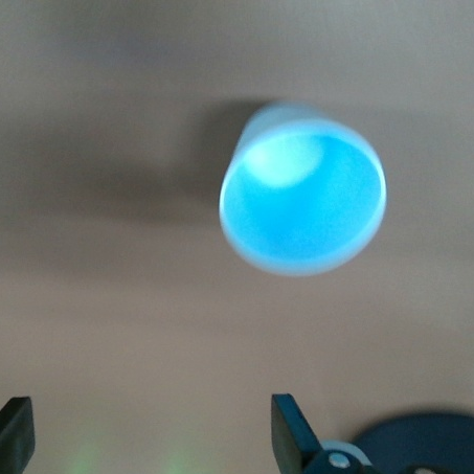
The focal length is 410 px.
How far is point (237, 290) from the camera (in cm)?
33.2
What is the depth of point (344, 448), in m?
0.420
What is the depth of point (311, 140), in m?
0.253
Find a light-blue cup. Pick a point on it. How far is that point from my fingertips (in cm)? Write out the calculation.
Where the fingertips would meet: at (153, 400), depth ≈ 16.4 cm
Light-blue cup: at (305, 193), depth ≈ 26.0 cm
Ahead = object depth - fingertip depth = 26.0 - 16.4 = 9.6 cm
Right of the fingertips ≈ 9.1 cm
Down from the fingertips ≈ -9.8 cm
Total distance = √(ahead² + right² + down²) = √(9.6² + 9.1² + (-9.8)²) = 16.5 cm
